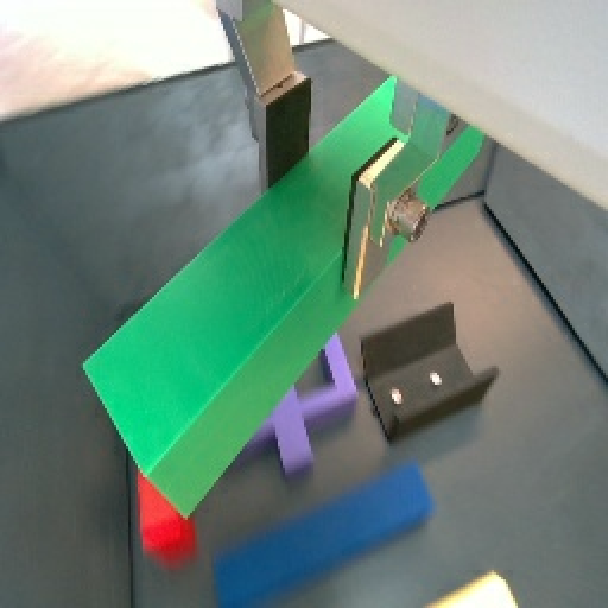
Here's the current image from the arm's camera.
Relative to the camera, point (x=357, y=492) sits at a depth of 13.6 inches.
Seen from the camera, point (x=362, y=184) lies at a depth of 4.6 inches.
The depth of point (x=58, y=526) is 12.5 inches.
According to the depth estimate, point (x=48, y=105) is 17.7 inches from the camera.
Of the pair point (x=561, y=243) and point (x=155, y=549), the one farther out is point (x=561, y=243).
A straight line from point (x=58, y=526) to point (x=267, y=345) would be 11.8 inches long.
